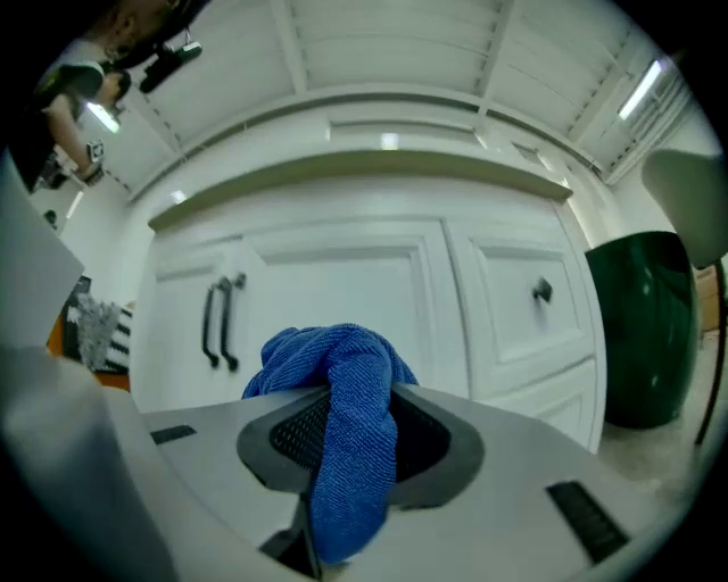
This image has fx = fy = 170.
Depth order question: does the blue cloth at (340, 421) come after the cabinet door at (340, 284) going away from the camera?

No

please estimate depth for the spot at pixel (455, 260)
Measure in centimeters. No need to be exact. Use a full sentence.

The spot at pixel (455, 260) has a depth from the camera of 19 cm.

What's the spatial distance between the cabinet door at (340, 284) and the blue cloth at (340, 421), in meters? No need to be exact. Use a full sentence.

The distance from the cabinet door at (340, 284) to the blue cloth at (340, 421) is 0.14 m.

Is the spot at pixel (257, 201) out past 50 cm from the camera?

No

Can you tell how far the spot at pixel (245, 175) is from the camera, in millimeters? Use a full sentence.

The range from the camera to the spot at pixel (245, 175) is 211 mm.

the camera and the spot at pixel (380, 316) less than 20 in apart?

Yes

